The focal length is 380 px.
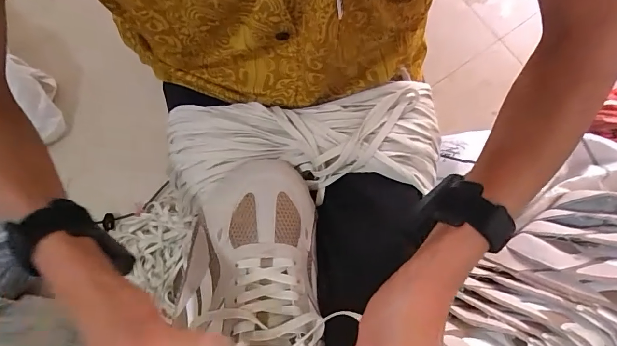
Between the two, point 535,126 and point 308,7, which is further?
point 308,7

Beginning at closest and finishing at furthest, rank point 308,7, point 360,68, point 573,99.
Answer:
point 573,99 → point 308,7 → point 360,68

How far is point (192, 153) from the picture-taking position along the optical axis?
390mm

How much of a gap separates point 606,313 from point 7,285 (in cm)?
90.3

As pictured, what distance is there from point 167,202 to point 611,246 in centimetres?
74.5

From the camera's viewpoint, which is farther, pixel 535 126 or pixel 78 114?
pixel 78 114

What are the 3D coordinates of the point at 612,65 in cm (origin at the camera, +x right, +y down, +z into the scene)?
(19.5, -6.9, 24.5)

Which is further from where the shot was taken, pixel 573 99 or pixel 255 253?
pixel 255 253

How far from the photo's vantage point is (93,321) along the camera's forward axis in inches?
9.59

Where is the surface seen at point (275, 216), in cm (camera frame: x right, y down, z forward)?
(-3.0, 4.0, 34.9)

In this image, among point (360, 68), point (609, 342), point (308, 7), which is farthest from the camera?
point (609, 342)

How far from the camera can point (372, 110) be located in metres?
0.381

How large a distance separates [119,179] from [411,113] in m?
0.701

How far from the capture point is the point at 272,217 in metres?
0.349

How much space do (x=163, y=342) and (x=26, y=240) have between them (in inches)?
4.83

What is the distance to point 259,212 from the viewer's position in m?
0.349

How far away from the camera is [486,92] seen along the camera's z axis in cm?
82.8

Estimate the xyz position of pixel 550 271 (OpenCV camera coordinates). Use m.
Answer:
(0.339, 0.138, 0.535)

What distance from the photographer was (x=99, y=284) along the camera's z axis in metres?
0.255

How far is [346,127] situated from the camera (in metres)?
0.380

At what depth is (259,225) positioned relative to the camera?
1.137 ft

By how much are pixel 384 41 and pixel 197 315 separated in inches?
12.32

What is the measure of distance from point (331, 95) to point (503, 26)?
61.5cm
